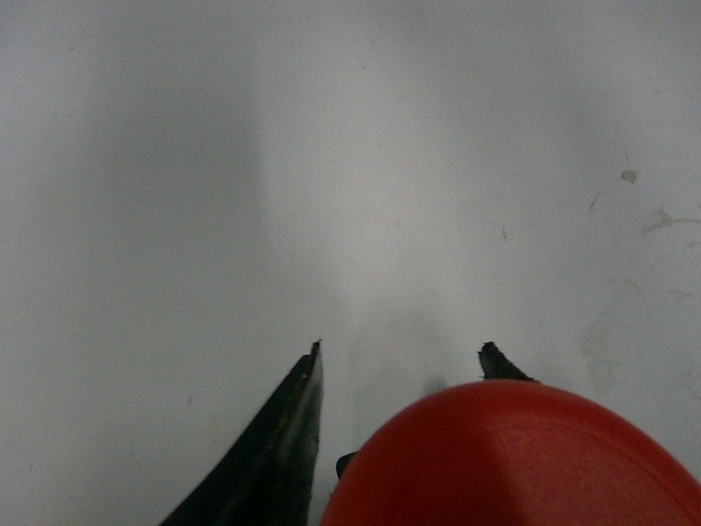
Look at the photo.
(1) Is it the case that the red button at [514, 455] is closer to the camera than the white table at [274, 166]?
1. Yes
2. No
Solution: 1. Yes
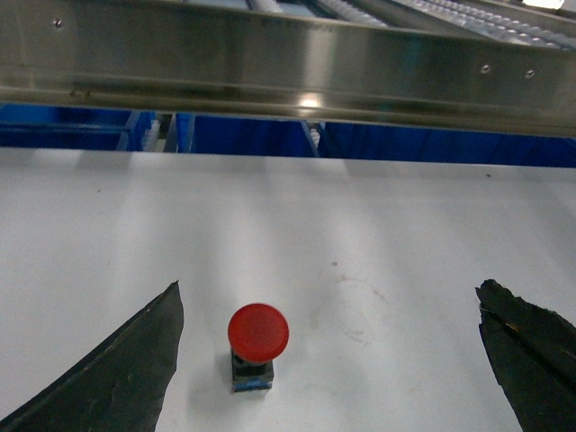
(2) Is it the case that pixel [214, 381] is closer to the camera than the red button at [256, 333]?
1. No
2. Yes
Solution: 1. No
